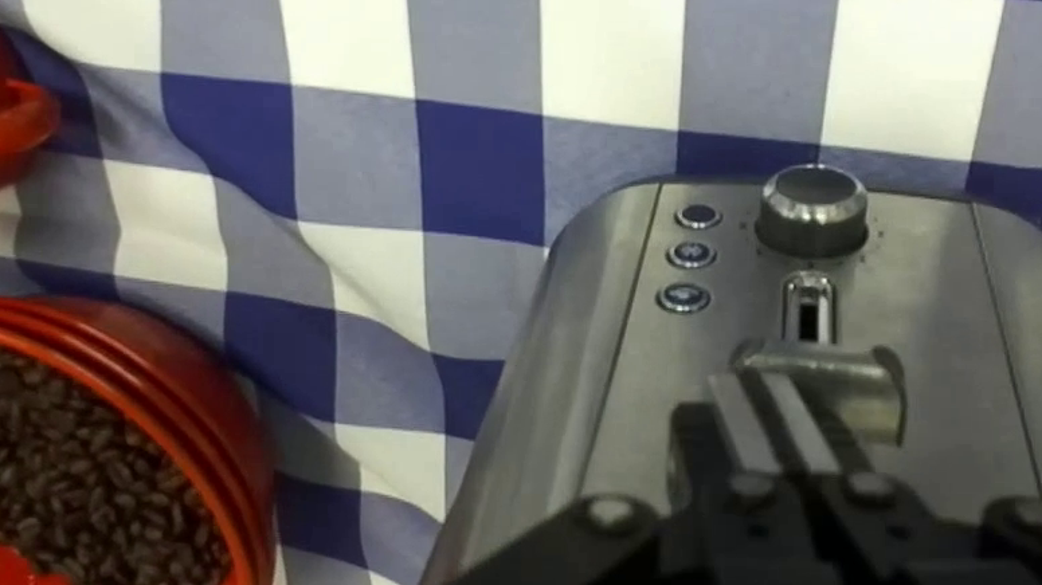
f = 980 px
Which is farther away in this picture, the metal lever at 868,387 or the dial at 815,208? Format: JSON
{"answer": "dial"}
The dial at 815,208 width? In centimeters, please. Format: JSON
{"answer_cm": 2.4}
